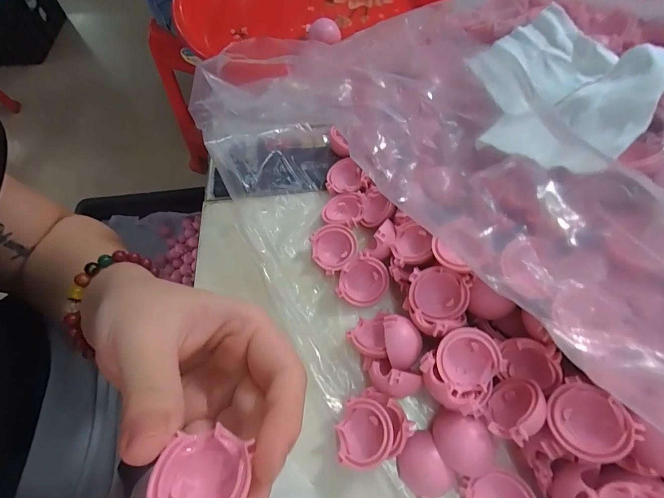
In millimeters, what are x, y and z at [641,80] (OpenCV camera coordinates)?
(148, -80, 168)

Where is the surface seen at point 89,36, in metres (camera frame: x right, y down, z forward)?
(-1.224, -1.067, 1.770)

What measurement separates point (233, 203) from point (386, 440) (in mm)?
176

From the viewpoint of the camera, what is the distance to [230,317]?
0.518 feet

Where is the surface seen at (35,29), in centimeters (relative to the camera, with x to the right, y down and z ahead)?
(-113.9, -84.2, 135.2)

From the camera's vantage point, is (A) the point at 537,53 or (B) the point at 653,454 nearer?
(B) the point at 653,454

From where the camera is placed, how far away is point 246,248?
0.23 m

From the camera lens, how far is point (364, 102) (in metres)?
0.23

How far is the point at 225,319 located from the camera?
6.22 inches

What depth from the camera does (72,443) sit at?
28.2cm

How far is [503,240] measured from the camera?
172 millimetres

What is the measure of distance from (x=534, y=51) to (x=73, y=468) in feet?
1.43

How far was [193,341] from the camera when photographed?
6.05 inches

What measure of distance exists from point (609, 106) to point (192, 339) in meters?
0.23

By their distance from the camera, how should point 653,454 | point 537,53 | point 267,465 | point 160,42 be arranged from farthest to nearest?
point 160,42 → point 537,53 → point 653,454 → point 267,465

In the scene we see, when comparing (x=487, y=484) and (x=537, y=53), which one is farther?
(x=537, y=53)

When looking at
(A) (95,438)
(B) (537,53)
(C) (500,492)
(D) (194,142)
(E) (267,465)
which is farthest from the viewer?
(D) (194,142)

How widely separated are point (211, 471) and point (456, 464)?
11.3 centimetres

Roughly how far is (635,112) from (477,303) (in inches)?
4.58

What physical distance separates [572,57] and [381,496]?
254 millimetres

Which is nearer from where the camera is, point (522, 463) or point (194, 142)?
point (522, 463)

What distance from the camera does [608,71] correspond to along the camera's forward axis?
0.18 meters

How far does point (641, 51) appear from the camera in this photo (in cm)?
17.3
